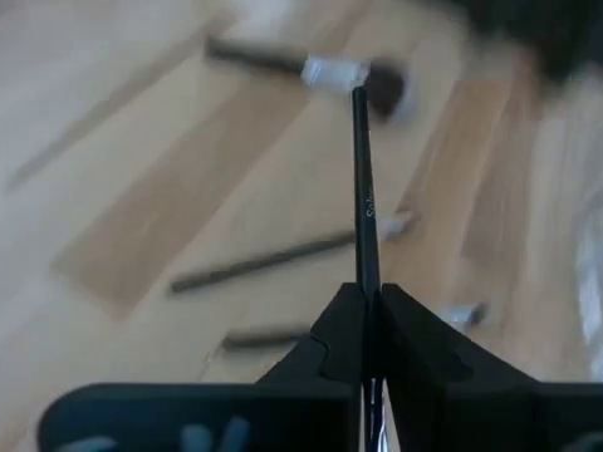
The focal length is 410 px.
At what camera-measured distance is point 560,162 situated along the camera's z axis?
0.288m

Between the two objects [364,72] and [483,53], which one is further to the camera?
[483,53]

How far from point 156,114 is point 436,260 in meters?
0.190

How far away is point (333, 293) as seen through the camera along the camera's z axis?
20.4cm

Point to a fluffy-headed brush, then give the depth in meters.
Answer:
(307, 68), 0.301 meters

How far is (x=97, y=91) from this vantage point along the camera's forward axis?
0.860 ft

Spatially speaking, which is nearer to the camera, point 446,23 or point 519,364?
point 519,364

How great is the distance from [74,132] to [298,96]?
141mm

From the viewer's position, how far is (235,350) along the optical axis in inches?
7.17

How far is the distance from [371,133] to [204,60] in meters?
0.130

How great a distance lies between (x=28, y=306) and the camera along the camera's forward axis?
182 millimetres

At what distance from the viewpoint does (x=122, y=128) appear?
0.247 m

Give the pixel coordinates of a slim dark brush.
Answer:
(364, 188)

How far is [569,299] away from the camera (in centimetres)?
22.0

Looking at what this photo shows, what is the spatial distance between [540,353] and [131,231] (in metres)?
0.217

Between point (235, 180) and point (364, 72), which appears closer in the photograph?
point (235, 180)

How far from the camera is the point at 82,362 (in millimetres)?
172

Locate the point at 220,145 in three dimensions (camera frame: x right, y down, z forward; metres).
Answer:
(-0.049, -0.049, 0.251)

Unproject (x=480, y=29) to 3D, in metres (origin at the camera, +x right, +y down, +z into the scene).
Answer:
(0.173, -0.190, 0.378)
